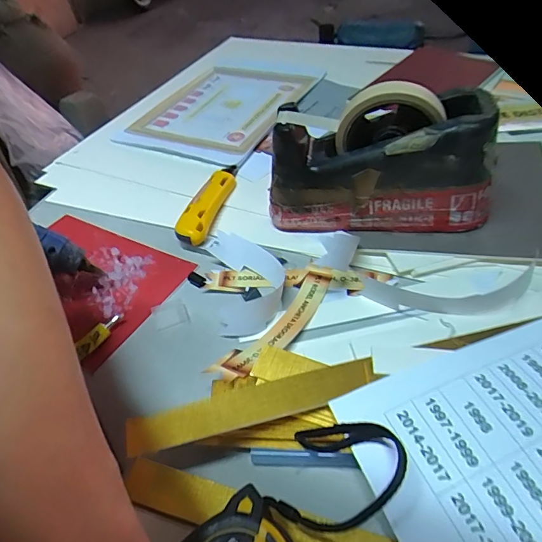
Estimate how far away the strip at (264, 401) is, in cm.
27.9
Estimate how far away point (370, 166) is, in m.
0.38
